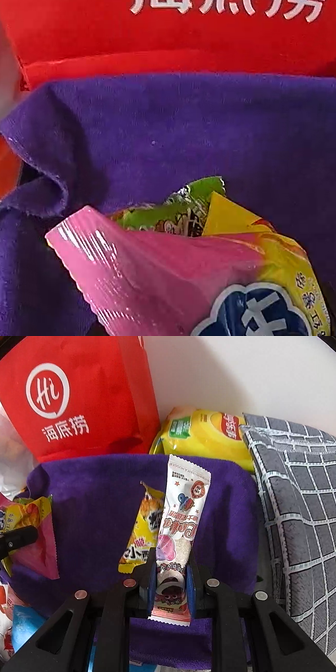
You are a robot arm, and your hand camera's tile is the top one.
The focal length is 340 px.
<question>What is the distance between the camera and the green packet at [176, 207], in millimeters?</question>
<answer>132 mm</answer>
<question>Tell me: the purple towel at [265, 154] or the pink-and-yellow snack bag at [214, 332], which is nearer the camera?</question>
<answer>The pink-and-yellow snack bag</answer>
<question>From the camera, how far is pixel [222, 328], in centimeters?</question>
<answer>7.6 cm</answer>
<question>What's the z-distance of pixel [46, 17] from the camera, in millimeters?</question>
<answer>151 mm</answer>
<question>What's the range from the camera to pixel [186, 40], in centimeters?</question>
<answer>17.1 cm</answer>
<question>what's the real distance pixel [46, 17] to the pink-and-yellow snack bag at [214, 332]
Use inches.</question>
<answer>6.1 in</answer>
